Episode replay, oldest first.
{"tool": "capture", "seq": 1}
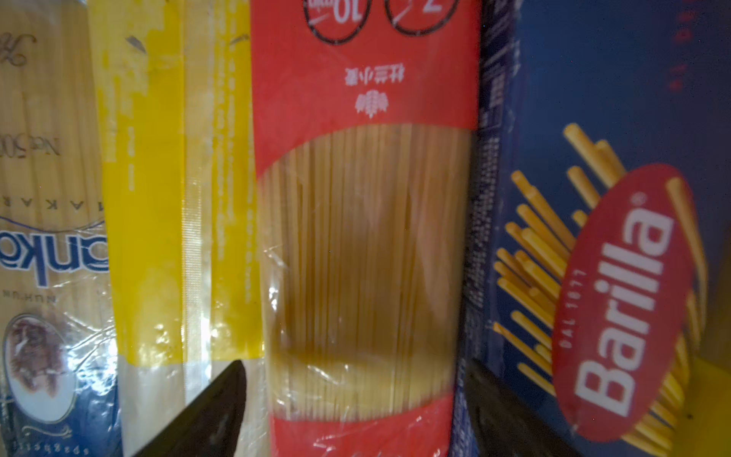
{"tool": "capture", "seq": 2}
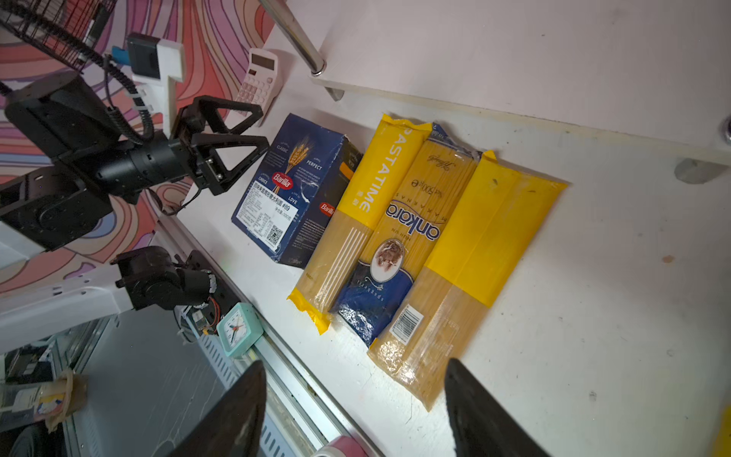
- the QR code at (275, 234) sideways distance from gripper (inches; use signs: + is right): -4.1
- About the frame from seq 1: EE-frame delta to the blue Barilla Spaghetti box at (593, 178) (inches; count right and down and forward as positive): 2.8, -2.6, 0.4
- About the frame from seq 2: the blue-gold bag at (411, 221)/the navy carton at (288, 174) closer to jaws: blue-gold bag
